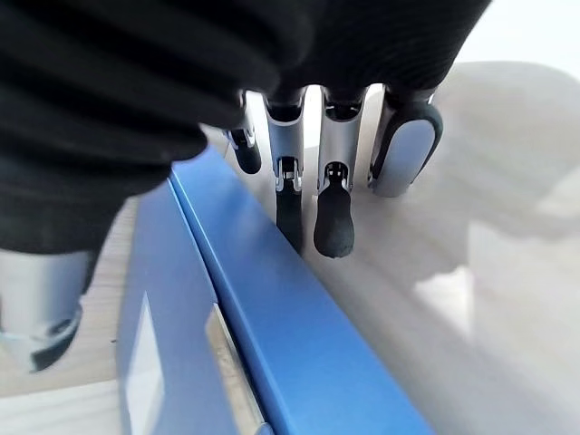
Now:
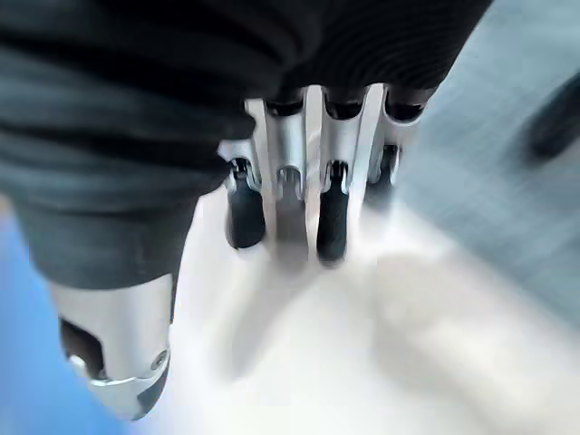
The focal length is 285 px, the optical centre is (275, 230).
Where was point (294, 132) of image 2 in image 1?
moved
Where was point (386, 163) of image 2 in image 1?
moved
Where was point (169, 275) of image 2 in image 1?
on the gripper
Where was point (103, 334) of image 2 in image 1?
on the gripper
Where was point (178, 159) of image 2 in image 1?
on the gripper
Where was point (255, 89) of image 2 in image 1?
on the gripper
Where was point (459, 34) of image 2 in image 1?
on the gripper
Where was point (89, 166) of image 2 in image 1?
on the gripper
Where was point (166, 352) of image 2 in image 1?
on the gripper
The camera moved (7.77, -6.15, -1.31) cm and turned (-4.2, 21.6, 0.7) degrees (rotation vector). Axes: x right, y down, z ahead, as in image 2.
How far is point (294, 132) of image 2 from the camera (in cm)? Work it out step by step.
Same point in image 1: it moved, so can't triangulate
Depth by eye ~ 11.4 cm
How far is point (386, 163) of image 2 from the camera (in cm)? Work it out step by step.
Same point in image 1: it moved, so can't triangulate
Depth by eye ~ 13.2 cm
